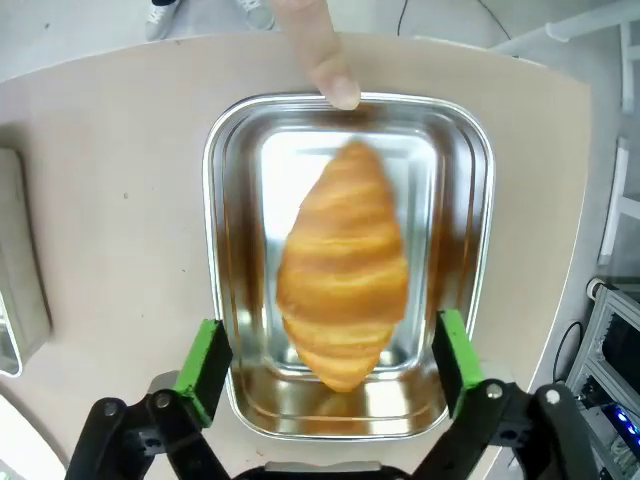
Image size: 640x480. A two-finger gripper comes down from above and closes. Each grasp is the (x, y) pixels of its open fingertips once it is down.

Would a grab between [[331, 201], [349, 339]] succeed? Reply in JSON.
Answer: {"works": false, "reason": "too_narrow"}

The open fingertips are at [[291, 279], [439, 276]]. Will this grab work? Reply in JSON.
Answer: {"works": false, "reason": "finger_hits_object"}

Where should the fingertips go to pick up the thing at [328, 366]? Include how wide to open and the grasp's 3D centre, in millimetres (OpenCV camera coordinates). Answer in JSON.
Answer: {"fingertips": [[260, 275], [420, 274]], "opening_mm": 89, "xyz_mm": [11, 16, 196]}

